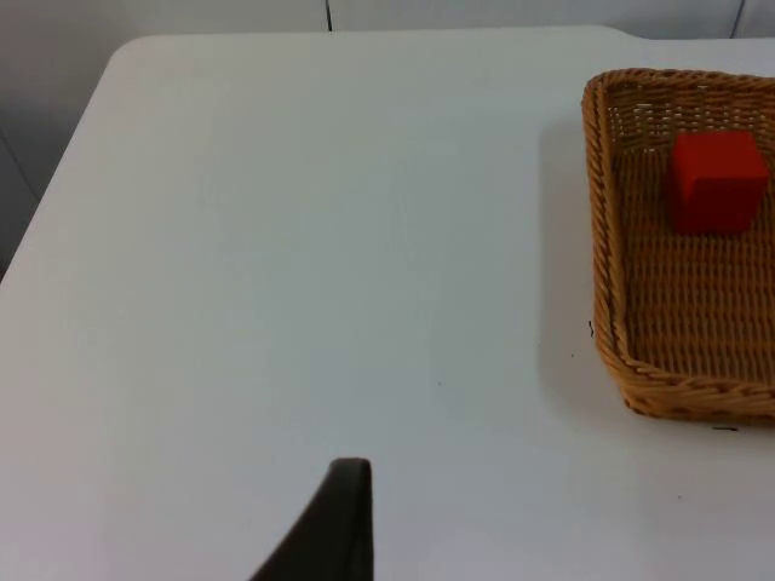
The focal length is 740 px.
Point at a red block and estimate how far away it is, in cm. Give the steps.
Position in the image: (715, 188)
Edge pixels: (716, 132), (716, 233)
Apparent span = 233 - 132 = 101 px
Physical span ≈ 6.7 cm
Distance from the camera = focal length * physical span / apparent span = 740 * 6.7 / 101 = 49.1 cm
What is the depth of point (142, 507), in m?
0.41
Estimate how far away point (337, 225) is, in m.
0.55
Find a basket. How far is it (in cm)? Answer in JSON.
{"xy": [684, 303], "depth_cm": 47.7}
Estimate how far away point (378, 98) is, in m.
0.65
